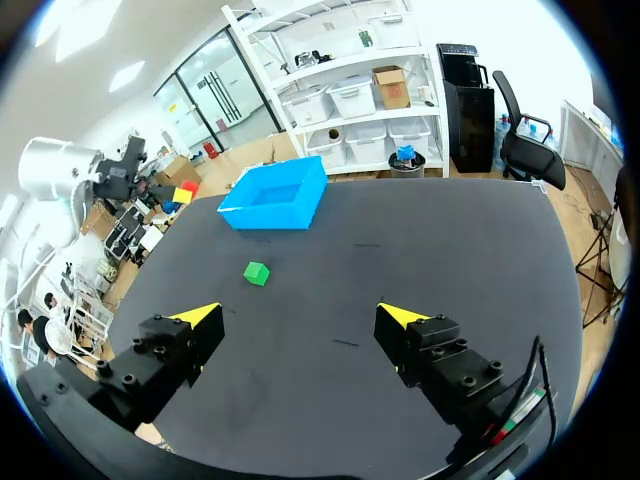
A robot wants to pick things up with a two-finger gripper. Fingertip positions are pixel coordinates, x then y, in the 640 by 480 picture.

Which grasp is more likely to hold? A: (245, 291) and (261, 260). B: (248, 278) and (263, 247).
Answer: A

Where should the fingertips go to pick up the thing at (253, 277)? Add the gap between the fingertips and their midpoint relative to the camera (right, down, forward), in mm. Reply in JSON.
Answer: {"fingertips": [[250, 293], [265, 259]], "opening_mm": 73, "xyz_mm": [-91, 77, 372]}

